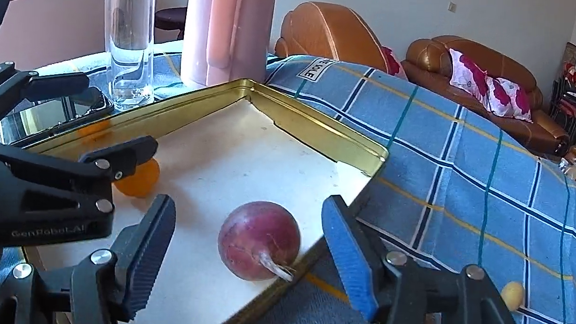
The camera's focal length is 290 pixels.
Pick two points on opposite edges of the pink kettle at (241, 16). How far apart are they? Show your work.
Actual span ≈ 12.4 cm
Edge pixels: (187, 9), (272, 21)
Apparent span = √((272 - 187)² + (21 - 9)²) = 86 px
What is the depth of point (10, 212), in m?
0.080
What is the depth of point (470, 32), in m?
2.162
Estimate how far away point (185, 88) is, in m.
0.427
